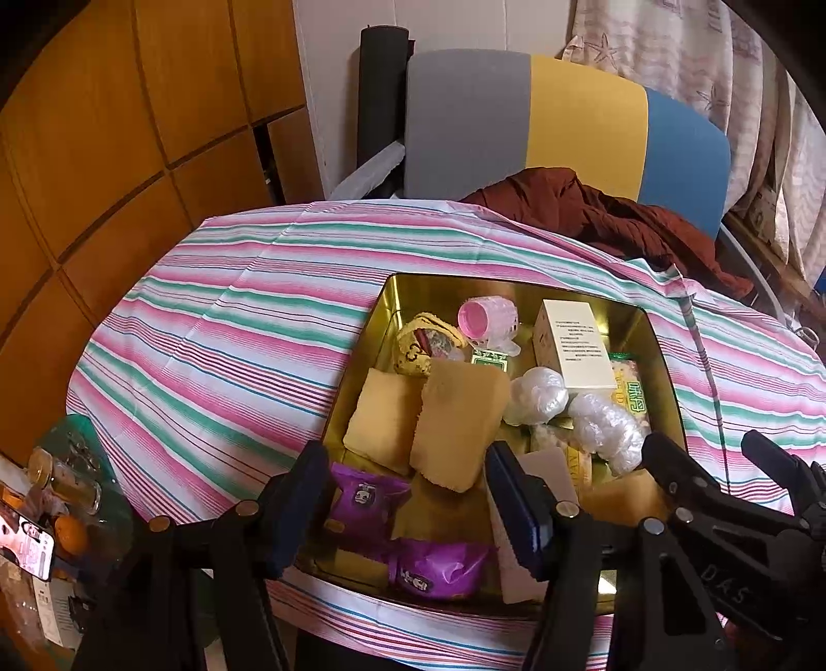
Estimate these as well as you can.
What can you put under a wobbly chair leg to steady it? A folded piece of card
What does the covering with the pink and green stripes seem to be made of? Woven fabric
How distant is the pink hair roller seen at x=488, y=320 from the white box seen at x=573, y=346? 74 millimeters
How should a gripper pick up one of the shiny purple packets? Gently, without crushing it
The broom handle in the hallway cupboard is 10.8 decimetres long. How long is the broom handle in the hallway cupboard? The broom handle is 10.8 decimetres long.
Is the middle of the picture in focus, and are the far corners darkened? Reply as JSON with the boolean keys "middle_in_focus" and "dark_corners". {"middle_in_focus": true, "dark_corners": true}
